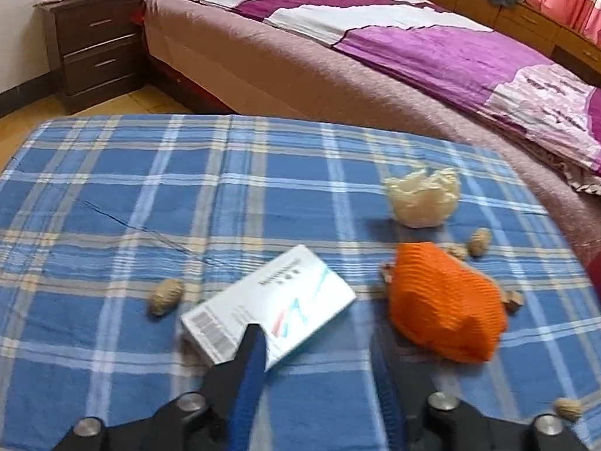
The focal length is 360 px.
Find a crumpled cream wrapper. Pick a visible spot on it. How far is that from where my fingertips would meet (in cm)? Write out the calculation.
Where the fingertips would meet: pixel (322, 336), depth ≈ 13.1 cm
Crumpled cream wrapper: pixel (422, 198), depth ≈ 25.4 cm
Ahead = object depth - fingertip depth = 25.4 - 13.1 = 12.3 cm
Right of the fingertips ≈ 7.3 cm
Down from the fingertips ≈ -6.8 cm
Distance = sqrt(ahead^2 + right^2 + down^2) = sqrt(12.3^2 + 7.3^2 + (-6.8)^2) = 15.8 cm
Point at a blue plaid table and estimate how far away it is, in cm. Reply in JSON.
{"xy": [95, 230], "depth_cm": 21.7}
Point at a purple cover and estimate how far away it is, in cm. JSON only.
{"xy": [414, 50], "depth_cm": 81.4}
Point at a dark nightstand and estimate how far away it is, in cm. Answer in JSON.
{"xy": [95, 39], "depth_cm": 110.0}
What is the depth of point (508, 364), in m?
0.22
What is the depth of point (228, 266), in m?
0.22
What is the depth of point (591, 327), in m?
0.25
